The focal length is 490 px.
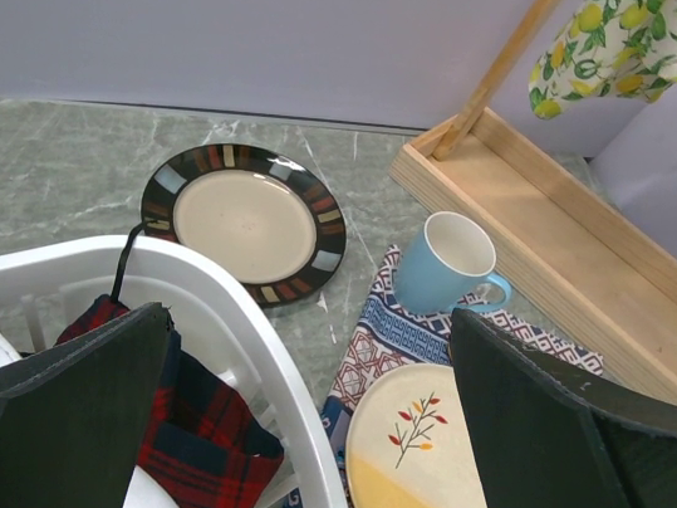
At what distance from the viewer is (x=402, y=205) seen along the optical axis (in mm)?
675

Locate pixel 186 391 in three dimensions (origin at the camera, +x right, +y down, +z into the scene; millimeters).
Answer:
(-98, 88, 313)

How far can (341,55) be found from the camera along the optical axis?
65.6cm

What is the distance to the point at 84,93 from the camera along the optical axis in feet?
1.937

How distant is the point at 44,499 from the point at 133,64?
0.596m

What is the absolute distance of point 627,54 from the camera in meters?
0.428

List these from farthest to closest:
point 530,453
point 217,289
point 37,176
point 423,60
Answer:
point 423,60
point 37,176
point 217,289
point 530,453

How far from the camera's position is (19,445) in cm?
7.7

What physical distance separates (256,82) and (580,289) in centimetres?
52.7

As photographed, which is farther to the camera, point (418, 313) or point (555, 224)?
point (555, 224)

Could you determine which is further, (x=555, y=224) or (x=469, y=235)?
(x=555, y=224)

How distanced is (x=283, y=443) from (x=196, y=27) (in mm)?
479

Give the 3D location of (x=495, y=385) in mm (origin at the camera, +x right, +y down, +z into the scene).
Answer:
(35, 29, 108)

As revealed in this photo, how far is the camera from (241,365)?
1.086ft

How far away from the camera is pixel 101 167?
540 millimetres

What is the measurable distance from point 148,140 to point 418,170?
0.347m

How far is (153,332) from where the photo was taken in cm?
13.5
